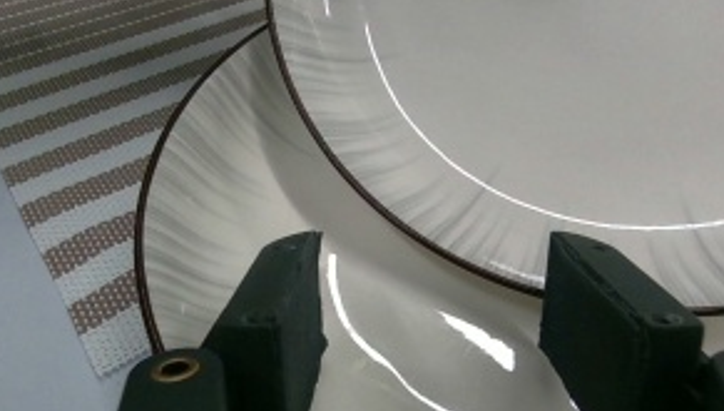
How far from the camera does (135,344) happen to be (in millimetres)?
133

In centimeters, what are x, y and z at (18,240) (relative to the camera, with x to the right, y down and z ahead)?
(-9.9, 1.0, 16.0)

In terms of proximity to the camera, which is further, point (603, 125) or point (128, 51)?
point (128, 51)

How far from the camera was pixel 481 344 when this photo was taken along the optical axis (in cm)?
10.8

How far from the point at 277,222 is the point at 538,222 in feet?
0.222

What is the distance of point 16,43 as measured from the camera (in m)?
0.242

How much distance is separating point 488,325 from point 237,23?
0.191 metres

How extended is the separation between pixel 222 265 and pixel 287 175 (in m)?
0.042

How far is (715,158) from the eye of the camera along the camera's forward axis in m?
0.143

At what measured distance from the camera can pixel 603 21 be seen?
169 mm

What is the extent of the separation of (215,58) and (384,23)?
8.4 cm

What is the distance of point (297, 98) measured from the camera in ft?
0.511

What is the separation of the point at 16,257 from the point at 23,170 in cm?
3.9

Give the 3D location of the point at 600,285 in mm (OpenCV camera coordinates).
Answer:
(35, 12, 78)

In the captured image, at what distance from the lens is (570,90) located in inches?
6.48

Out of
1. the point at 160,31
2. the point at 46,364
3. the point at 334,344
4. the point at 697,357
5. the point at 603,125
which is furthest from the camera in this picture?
the point at 160,31

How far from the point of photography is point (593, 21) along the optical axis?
0.556 ft

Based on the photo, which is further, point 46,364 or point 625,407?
point 46,364

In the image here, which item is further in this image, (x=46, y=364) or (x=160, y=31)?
(x=160, y=31)

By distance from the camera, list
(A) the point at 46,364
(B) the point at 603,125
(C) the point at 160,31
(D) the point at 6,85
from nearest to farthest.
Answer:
(A) the point at 46,364, (B) the point at 603,125, (D) the point at 6,85, (C) the point at 160,31

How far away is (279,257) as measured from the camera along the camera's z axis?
3.55 inches

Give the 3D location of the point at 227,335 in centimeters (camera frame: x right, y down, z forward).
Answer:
(-1.7, 1.7, 7.0)

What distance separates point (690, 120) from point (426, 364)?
111 mm
